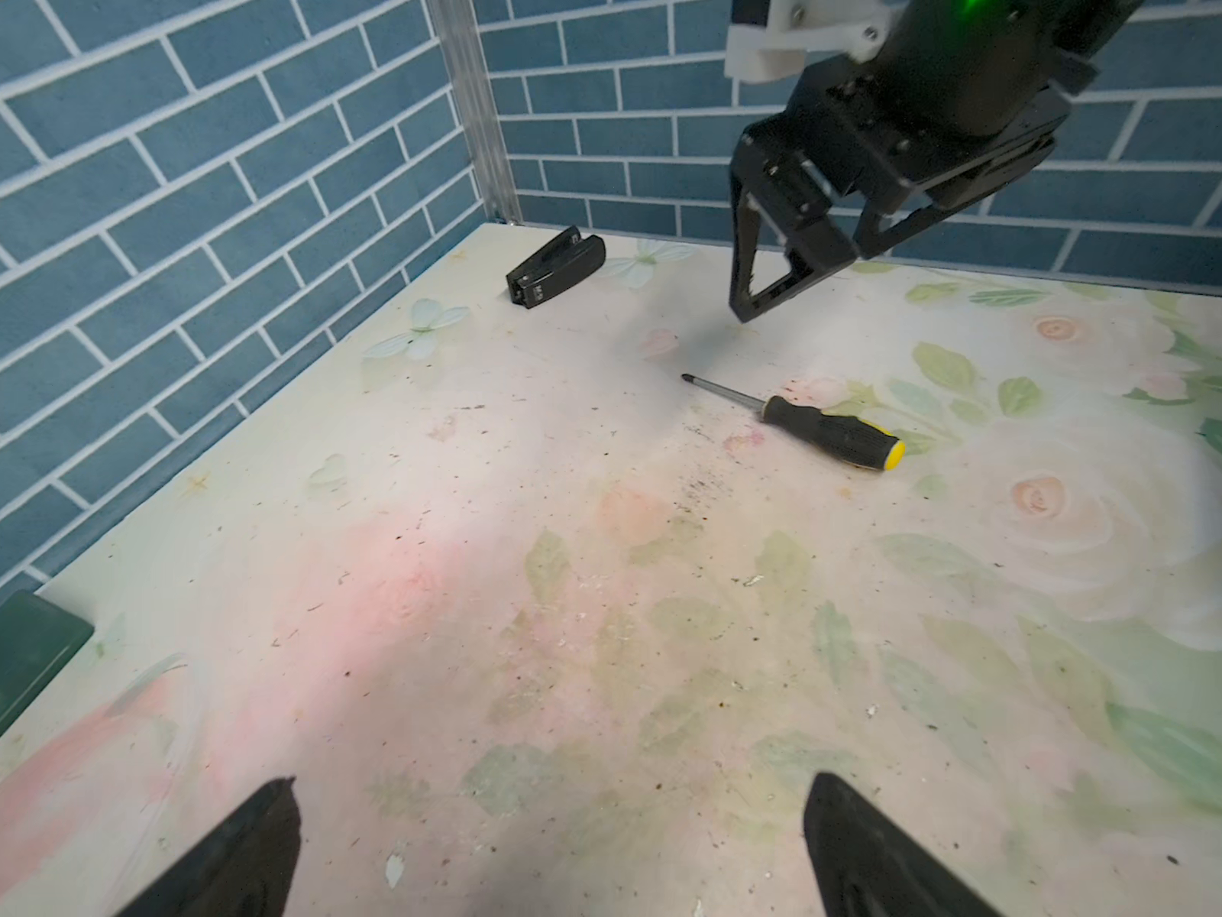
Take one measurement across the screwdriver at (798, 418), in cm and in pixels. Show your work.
Real size ~ 15.3 cm
Edge pixels: (685, 373), (901, 459)
Size in the image = sqrt((901 - 685)**2 + (459 - 373)**2) = 232 px
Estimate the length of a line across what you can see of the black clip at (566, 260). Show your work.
Real size ~ 10.4 cm
Edge pixels: (512, 301), (599, 236)
Size in the image = sqrt((599 - 512)**2 + (301 - 236)**2) = 109 px
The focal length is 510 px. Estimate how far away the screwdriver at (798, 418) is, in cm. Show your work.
Distance = focal length * real size / size in the image = 510 * 15.3 / 232 = 33.6 cm
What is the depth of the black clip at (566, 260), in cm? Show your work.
Distance = focal length * real size / size in the image = 510 * 10.4 / 109 = 48.7 cm
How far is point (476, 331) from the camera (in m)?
0.50
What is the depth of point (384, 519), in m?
0.37
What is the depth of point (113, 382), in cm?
44.3
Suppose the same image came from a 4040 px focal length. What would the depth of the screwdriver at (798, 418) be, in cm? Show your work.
Distance = focal length * real size / size in the image = 4040 * 15.3 / 232 = 266.4 cm
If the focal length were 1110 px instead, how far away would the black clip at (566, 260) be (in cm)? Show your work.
Distance = focal length * real size / size in the image = 1110 * 10.4 / 109 = 105.9 cm
